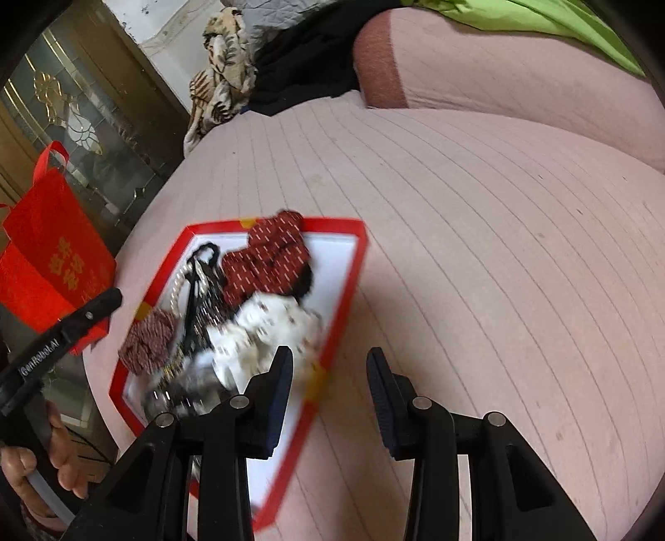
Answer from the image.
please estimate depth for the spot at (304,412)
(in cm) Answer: 15.0
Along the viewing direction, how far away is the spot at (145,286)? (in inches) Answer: 13.5
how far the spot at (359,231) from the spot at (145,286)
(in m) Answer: 0.355
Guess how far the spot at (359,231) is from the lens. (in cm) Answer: 21.3
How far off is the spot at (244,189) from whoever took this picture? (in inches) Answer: 14.2
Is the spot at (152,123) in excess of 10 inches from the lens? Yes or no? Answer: Yes.
